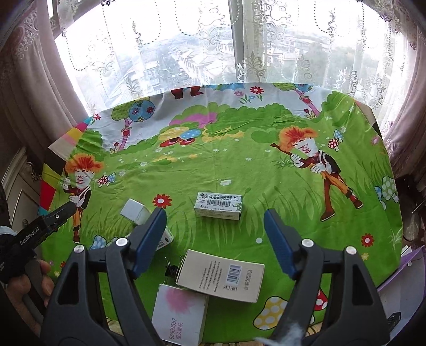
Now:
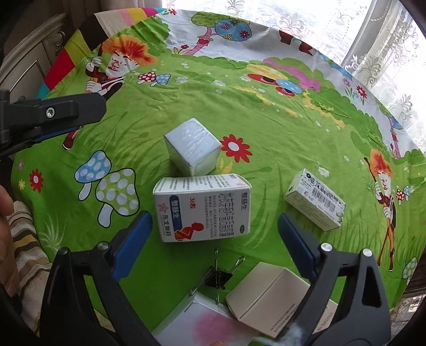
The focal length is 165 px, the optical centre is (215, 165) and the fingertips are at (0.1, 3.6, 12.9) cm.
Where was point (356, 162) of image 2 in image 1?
[261, 154]
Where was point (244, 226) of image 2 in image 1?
[166, 238]
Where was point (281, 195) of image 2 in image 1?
[195, 214]
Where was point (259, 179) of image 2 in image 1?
[180, 211]
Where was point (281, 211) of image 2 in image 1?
[199, 222]
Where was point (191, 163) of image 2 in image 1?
[134, 221]
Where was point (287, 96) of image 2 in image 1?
[189, 144]
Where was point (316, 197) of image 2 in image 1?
[211, 204]
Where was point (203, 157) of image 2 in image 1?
[138, 215]
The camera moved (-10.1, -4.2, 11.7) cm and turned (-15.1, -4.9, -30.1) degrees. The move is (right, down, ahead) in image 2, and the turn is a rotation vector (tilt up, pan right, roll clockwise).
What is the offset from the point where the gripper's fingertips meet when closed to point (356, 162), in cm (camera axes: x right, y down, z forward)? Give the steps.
Same point in image 1: (261, 154)
Lens distortion: too large to triangulate
Depth ~ 21.0 cm
Right of the camera ~ 24.8 cm
Down from the camera ~ -0.6 cm
From the fingertips = (right, down, depth) - fingertips = (24.8, -0.6, 21.0) - (0.1, 3.6, 12.9) = (24.7, -4.2, 8.1) cm
Between the fingers? no
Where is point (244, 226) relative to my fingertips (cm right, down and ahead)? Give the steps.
Same point in image 1: (166, 238)
Lens distortion: too large to triangulate
Depth ~ 11.6 cm
Right of the camera ~ 2.1 cm
Down from the camera ~ 4.5 cm
From the fingertips = (right, down, depth) - fingertips = (2.1, 4.5, 11.6) - (0.1, 3.6, 12.9) = (2.0, 0.9, -1.3) cm
Between the fingers? maybe
